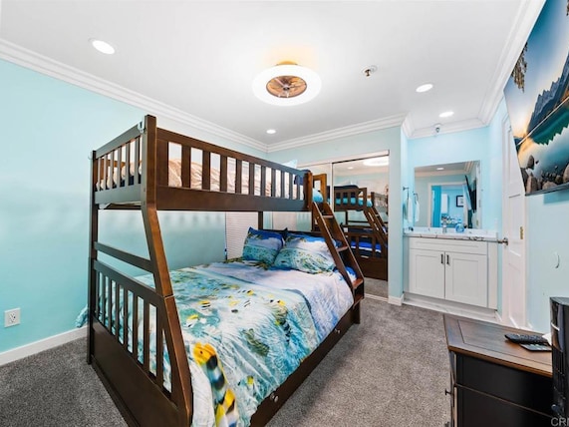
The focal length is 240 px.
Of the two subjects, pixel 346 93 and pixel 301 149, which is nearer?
pixel 346 93

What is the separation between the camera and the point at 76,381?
5.19 ft

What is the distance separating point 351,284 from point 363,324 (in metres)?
0.58

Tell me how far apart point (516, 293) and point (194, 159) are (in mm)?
3592

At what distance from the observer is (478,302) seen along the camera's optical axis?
2894 mm

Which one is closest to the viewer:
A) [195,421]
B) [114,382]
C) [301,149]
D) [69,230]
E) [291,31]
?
[195,421]

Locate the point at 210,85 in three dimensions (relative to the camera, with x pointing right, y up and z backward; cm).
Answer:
(-75, 129, -237)

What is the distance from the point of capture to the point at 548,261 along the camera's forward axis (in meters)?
1.63

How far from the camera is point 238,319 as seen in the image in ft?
4.45

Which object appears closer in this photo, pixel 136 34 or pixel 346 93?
pixel 136 34

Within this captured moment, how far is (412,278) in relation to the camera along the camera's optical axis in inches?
129

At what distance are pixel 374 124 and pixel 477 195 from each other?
1611 millimetres

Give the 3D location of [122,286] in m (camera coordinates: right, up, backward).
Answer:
(-0.95, -0.43, -1.35)

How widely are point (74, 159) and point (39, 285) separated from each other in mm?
1130

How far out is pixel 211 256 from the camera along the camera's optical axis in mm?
3411

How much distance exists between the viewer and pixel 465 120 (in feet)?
10.8

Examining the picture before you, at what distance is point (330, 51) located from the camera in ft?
6.32

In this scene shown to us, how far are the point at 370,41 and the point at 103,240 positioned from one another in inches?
114

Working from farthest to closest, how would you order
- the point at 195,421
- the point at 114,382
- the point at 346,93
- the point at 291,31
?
the point at 346,93, the point at 291,31, the point at 114,382, the point at 195,421

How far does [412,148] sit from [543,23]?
248 centimetres

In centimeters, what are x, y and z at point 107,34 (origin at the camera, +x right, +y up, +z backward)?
(-130, 131, -168)

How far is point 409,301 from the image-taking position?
3308 mm

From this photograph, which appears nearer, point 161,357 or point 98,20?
point 161,357
